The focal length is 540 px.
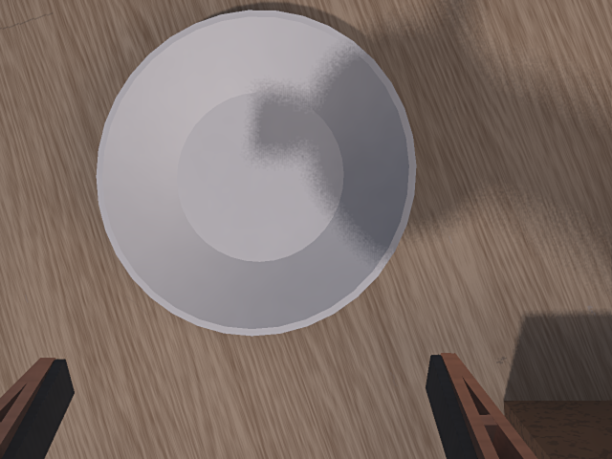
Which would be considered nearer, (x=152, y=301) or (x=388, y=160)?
(x=388, y=160)

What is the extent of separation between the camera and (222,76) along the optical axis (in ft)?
0.84

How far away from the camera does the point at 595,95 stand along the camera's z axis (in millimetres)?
243

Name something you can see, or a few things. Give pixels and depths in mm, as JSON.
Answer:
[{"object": "plate", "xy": [256, 172], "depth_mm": 258}]

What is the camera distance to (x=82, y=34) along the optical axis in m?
0.28

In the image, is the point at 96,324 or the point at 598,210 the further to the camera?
the point at 96,324

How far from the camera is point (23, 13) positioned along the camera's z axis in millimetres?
281

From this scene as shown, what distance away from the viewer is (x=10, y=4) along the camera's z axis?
28.2 cm

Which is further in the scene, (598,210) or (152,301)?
(152,301)

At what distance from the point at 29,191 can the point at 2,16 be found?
93 mm

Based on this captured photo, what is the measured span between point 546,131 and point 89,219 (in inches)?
8.76

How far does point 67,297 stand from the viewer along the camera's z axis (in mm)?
273

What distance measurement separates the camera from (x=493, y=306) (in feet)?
0.81

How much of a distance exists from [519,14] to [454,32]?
3.0 cm

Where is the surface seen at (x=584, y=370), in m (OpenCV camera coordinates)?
(0.123, 0.062, 0.240)

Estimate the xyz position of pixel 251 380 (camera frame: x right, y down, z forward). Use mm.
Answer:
(-26, 72, 259)

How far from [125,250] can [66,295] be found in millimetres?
51

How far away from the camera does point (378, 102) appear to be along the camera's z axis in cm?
23.7
